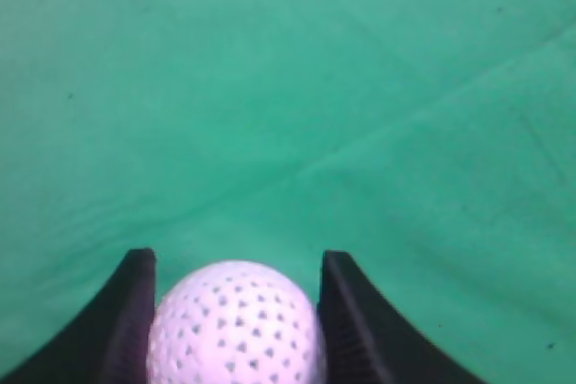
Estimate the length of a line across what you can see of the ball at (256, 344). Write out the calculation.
Physical span ≈ 3.3 cm
Opposite edges: (149, 344), (320, 344)
Span in the image = 320 - 149 = 171 px
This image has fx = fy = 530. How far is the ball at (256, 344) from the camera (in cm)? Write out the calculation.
Distance from the camera = focal length · physical span / span in the image = 530 · 3.3 / 171 = 10.2 cm
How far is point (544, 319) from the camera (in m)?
0.192
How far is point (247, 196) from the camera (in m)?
0.197
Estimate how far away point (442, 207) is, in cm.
18.9
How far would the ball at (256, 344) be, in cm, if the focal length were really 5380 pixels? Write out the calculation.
Distance from the camera = focal length · physical span / span in the image = 5380 · 3.3 / 171 = 103.8 cm
